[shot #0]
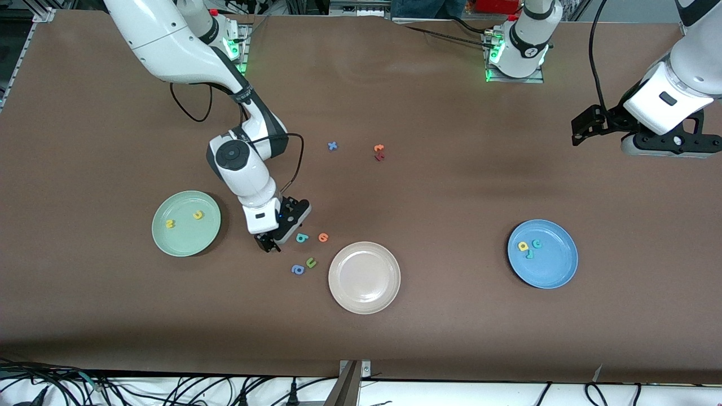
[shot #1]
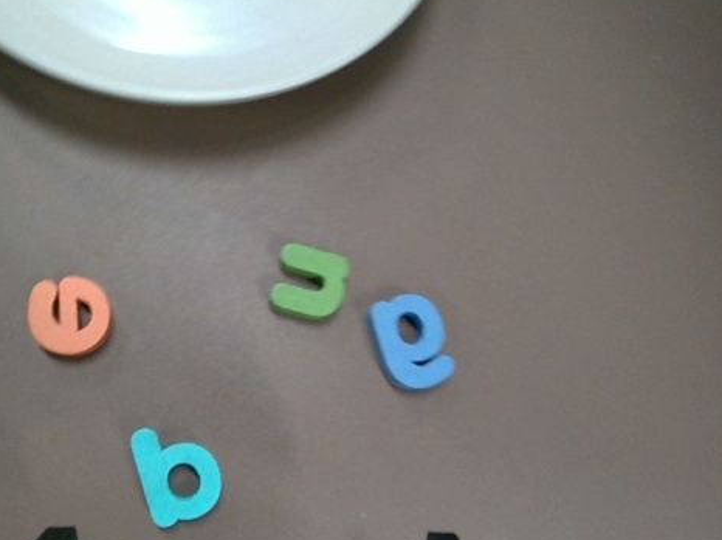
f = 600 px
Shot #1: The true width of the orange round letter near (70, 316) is 27 mm.
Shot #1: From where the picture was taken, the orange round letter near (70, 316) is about 194 mm away.
